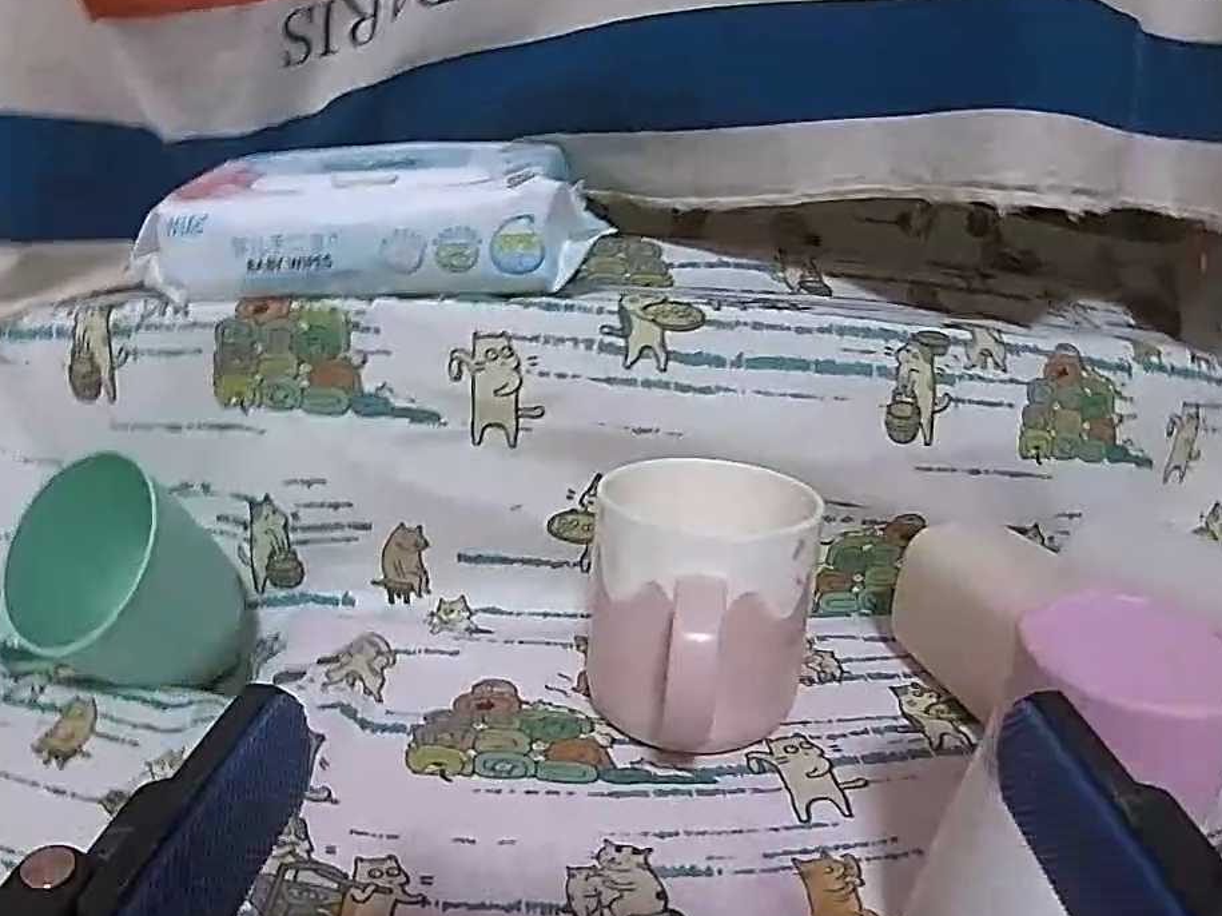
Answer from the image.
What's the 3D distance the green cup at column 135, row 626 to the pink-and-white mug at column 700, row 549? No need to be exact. about 212 mm
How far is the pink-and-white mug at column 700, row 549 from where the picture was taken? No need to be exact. about 261 mm
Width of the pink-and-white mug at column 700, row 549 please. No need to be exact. about 76 mm
